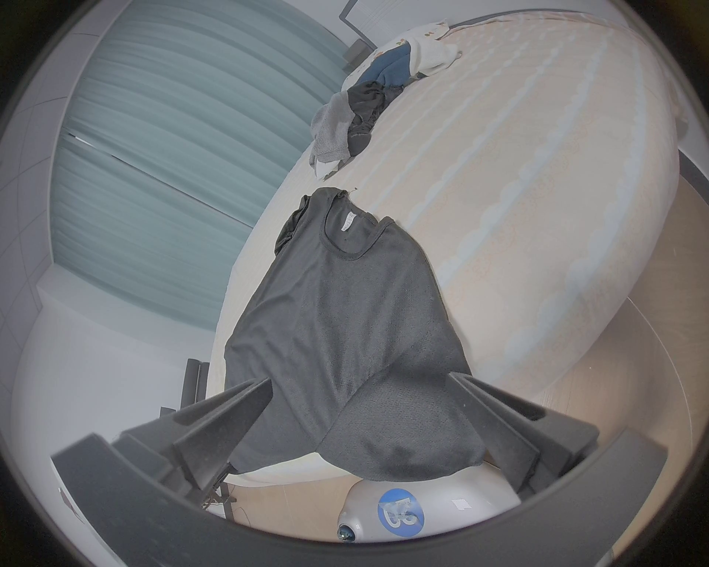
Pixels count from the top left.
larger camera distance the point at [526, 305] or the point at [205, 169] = The point at [205, 169]
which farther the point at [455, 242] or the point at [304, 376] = The point at [304, 376]
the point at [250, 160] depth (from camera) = 1.23 meters
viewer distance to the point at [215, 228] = 1.45 meters
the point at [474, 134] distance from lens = 0.16 meters
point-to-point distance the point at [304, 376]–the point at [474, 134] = 0.35 meters
